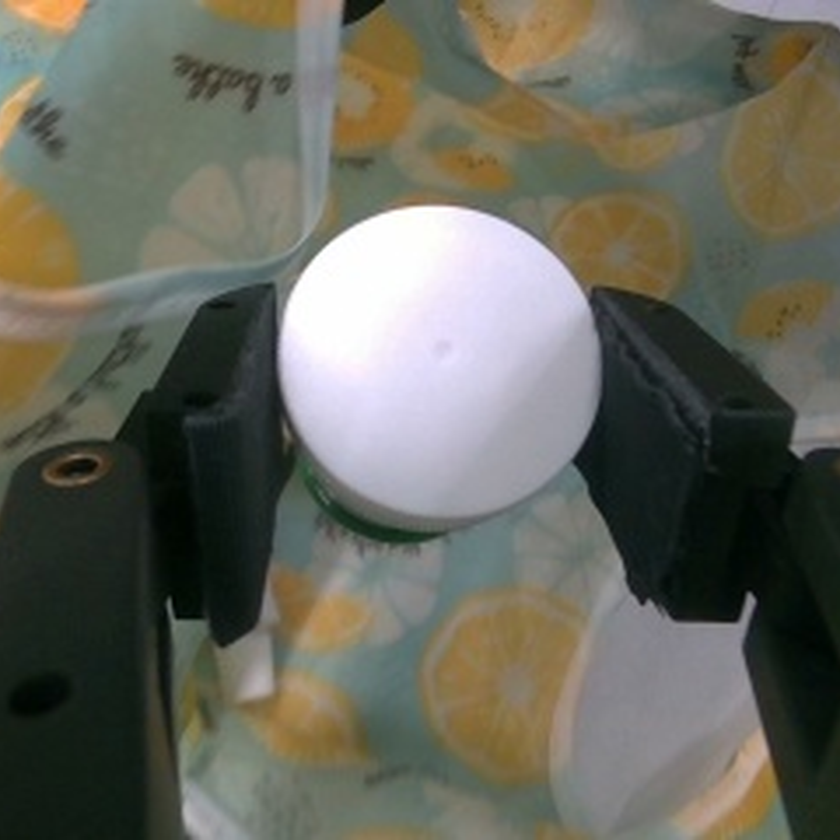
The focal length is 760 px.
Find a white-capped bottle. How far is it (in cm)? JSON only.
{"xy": [435, 369], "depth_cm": 8.5}
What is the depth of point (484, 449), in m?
0.08
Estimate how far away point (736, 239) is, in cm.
25.3
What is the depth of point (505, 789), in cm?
20.3
